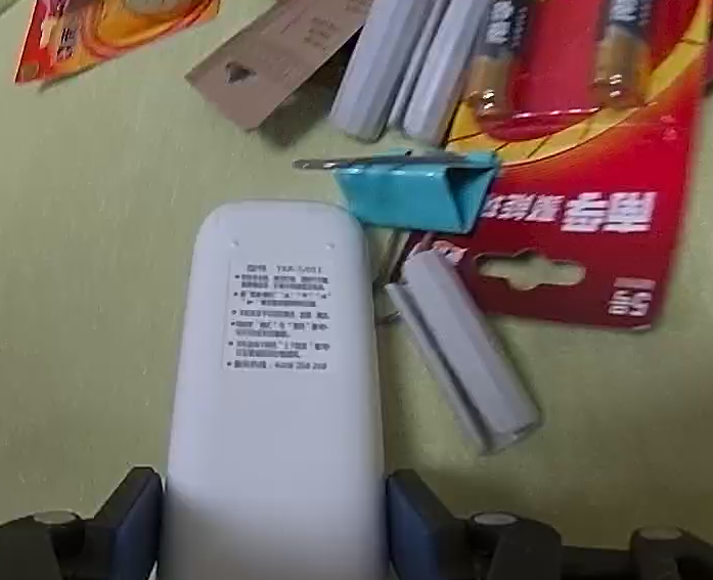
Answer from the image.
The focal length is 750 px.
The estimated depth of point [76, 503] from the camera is 21 centimeters.
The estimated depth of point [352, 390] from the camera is 15 centimeters.
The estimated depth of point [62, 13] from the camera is 36 centimeters.
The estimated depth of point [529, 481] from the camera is 15 centimeters.
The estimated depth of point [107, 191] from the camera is 28 centimeters.
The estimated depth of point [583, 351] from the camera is 16 centimeters.
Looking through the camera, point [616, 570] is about 9 centimeters away.
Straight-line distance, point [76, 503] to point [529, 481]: 13 centimeters.
